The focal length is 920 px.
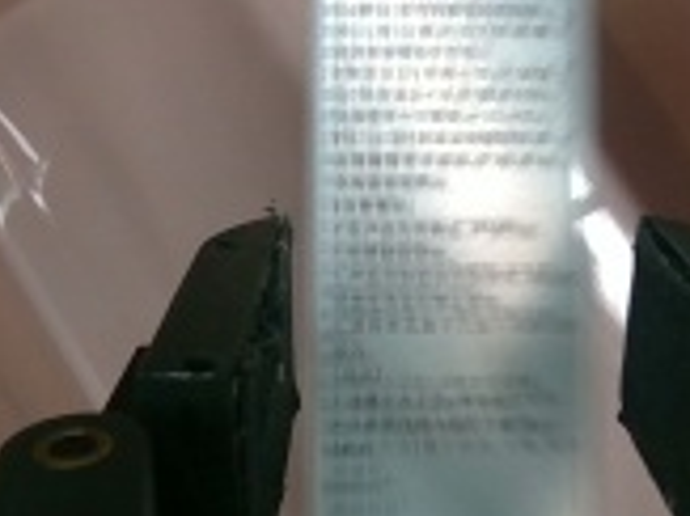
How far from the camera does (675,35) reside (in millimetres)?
190

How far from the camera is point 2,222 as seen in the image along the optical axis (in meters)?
0.210

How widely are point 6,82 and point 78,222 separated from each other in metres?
0.036

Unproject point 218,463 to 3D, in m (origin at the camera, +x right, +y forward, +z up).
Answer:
(-0.010, 0.073, -0.016)

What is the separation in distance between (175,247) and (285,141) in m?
0.034

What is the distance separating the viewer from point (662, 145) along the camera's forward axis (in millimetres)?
205

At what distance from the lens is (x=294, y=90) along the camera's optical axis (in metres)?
0.210

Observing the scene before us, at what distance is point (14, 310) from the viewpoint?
20.7 centimetres

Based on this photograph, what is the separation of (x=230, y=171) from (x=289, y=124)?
0.017m

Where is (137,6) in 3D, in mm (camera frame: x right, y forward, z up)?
(-48, 213, 58)

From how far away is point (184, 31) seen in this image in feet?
0.695

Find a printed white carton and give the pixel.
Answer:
[450, 150]

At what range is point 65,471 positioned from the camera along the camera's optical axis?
66 millimetres

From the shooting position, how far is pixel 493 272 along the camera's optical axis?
0.320 feet
